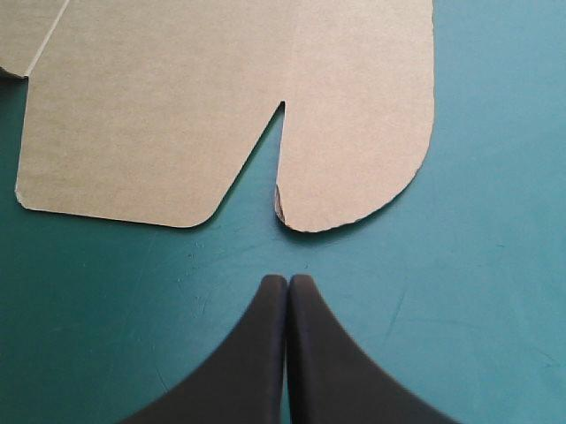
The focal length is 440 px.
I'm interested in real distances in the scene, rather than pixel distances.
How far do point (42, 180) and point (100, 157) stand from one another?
0.035 metres

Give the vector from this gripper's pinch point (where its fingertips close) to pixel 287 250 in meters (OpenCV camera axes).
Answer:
(0.002, 0.001, 0.125)

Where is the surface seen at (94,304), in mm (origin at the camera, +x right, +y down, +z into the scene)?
(-100, 60, 234)

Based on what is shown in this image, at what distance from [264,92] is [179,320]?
0.508ft

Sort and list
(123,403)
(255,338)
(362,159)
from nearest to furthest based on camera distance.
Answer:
(255,338)
(123,403)
(362,159)

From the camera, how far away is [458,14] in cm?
33.2

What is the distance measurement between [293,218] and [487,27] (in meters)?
0.212

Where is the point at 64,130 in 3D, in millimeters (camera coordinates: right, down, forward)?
(-138, -39, 280)

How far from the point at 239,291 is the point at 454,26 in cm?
24.9

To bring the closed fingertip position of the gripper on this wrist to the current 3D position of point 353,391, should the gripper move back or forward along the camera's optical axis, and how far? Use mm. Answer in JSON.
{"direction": "back", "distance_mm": 54}

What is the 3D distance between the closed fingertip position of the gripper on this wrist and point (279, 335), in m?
0.034

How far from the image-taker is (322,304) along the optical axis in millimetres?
101

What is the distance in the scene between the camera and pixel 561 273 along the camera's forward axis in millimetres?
241

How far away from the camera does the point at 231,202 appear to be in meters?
0.260

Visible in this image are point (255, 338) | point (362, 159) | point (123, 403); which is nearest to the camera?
point (255, 338)

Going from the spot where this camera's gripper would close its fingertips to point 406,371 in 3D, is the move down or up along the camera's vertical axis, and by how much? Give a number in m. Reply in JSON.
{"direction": "down", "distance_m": 0.058}

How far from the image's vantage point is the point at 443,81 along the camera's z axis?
300 millimetres

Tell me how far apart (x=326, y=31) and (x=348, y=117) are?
0.266 ft

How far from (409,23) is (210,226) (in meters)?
0.212

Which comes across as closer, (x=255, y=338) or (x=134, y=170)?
(x=255, y=338)

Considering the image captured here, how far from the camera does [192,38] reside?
31.5 centimetres

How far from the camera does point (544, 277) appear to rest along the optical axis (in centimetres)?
24.0

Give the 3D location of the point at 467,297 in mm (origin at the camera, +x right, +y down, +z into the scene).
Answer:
(99, 57, 236)

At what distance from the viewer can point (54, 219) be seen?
0.255 metres

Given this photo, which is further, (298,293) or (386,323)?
(386,323)

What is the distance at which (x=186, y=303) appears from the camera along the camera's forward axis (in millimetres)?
234
